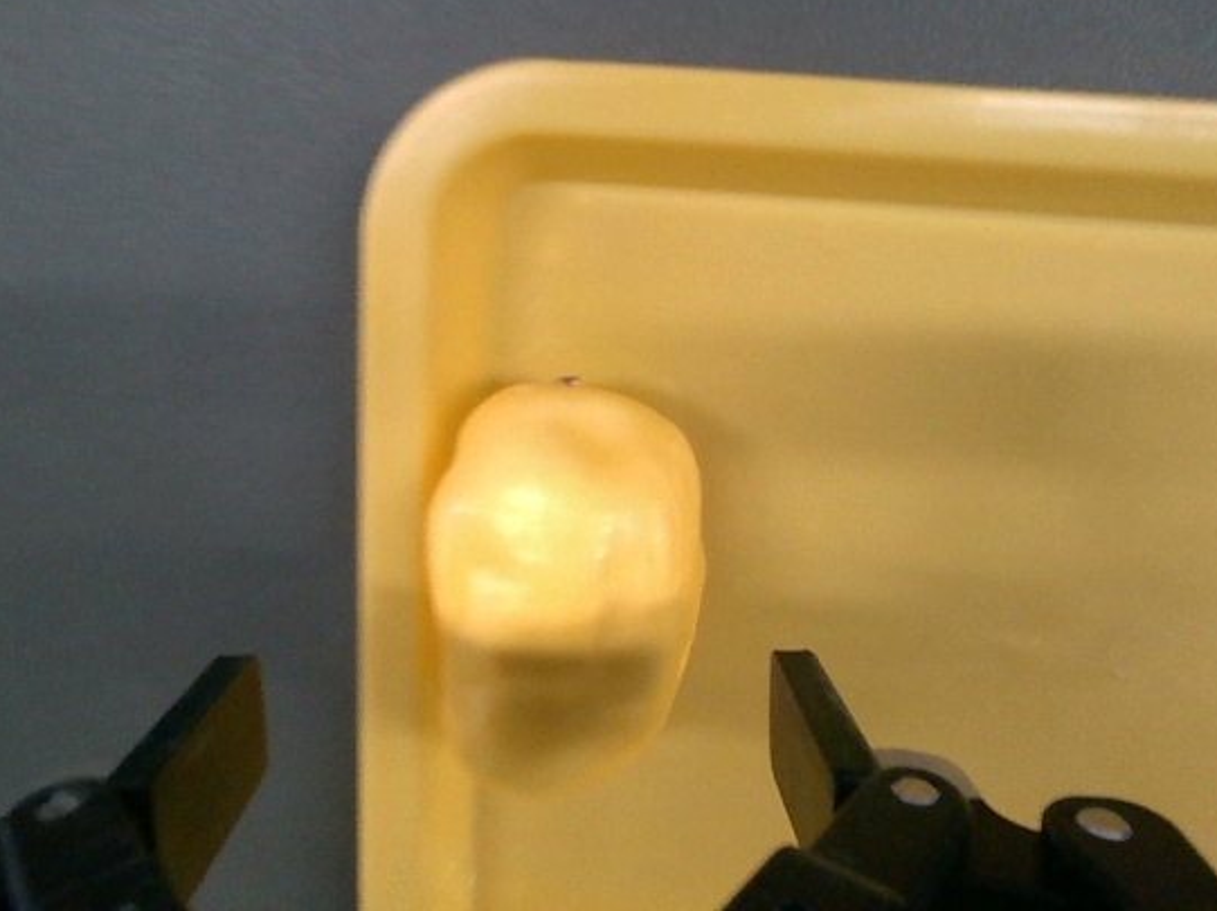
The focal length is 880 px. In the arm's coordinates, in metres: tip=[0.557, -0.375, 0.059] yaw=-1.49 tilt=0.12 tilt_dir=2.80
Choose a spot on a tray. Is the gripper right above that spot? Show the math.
Tray: pixel (927, 394)
Spot straight below the gripper: (529, 656)
Gap right in the image ≈ 0.094 m
Gap up in the image ≈ 0.047 m
Image right, in the arm's axes = (cos(yaw), sin(yaw)) = (cos(-1.49), sin(-1.49)) = (0.081, -0.997)
Image up, in the arm's axes = (-sin(yaw), cos(yaw)) = (0.997, 0.081)
Move = gap right * image right + gap up * image up = 0.094 * (0.081, -0.997) + 0.047 * (0.997, 0.081) = (0.054, -0.090) m
Target = tip + move = (0.557, -0.375) + (0.054, -0.090) = (0.611, -0.465) m
Distance to move = sqrt(0.054^2 + (-0.090)^2) = 0.105 m
Lined up (within 0.02 m)? 0.105 >= 0.02, so no
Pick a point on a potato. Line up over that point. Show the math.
Potato: pixel (568, 563)
Spot straight below the gripper: (529, 656)
Gap right in the image ≈ 0.009 m
Gap up in the image ≈ 0.020 m
Image right, in the arm's axes = (cos(yaw), sin(yaw)) = (cos(-1.49), sin(-1.49)) = (0.081, -0.997)
Image up, in the arm's axes = (-sin(yaw), cos(yaw)) = (0.997, 0.081)
Move = gap right * image right + gap up * image up = 0.009 * (0.081, -0.997) + 0.020 * (0.997, 0.081) = (0.021, -0.007) m
Target = tip + move = (0.557, -0.375) + (0.021, -0.007) = (0.578, -0.382) m
Distance to move = sqrt(0.021^2 + (-0.007)^2) = 0.022 m
Lined up to begin with (within 0.02 m)? 0.022 >= 0.02, so no
